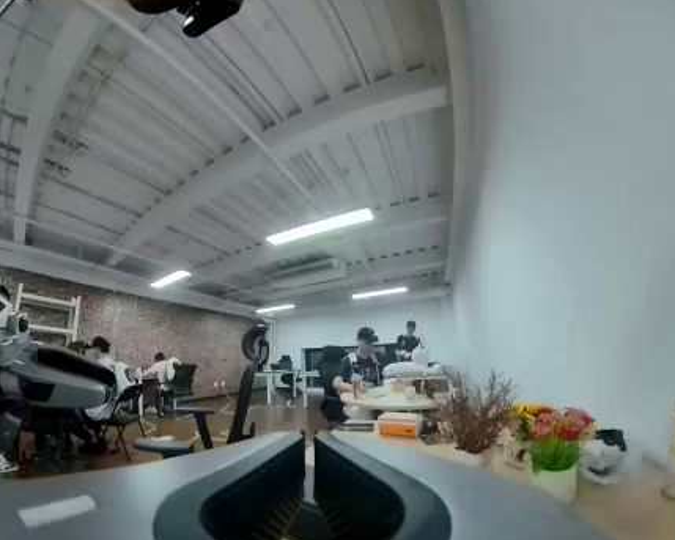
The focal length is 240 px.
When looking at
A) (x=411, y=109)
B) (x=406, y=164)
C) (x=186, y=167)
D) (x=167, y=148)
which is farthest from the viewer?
(x=406, y=164)

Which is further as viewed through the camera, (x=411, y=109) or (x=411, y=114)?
(x=411, y=114)

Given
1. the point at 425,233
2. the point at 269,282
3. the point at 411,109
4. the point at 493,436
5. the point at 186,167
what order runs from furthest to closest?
the point at 269,282 → the point at 425,233 → the point at 186,167 → the point at 411,109 → the point at 493,436

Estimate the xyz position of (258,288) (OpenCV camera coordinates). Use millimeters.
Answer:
(-1776, 396, 5177)

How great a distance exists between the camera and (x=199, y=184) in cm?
226.7

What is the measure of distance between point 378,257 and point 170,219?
386.9 centimetres

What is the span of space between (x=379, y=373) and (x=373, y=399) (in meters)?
0.940

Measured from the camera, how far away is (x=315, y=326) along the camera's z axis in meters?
5.421

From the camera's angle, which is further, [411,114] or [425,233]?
[425,233]

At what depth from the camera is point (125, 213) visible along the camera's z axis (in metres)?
2.606

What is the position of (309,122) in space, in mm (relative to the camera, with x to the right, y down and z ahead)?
(-203, -1188, 1799)

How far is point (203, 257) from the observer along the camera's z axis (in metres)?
4.217

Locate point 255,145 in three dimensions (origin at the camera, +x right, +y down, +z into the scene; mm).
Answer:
(-714, -1156, 2033)

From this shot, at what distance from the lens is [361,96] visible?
166.7 cm

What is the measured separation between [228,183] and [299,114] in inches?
38.02

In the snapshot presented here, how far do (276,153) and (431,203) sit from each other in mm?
2208

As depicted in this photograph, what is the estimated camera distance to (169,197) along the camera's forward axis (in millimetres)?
2504

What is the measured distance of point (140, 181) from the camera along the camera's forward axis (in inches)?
87.70

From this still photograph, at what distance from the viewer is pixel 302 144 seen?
73.98 inches

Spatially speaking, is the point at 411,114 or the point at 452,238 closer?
the point at 411,114

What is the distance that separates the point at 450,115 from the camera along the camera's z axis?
5.694 ft

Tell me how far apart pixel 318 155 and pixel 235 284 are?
3627mm

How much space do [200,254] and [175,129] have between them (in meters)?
2.706
